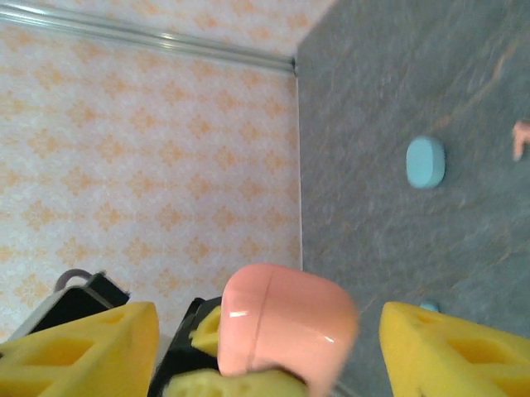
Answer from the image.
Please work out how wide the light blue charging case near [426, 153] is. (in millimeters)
roughly 43 millimeters
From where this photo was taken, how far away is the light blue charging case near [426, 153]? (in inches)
roughly 14.9 inches
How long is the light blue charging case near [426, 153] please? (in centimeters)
roughly 6.1 centimeters
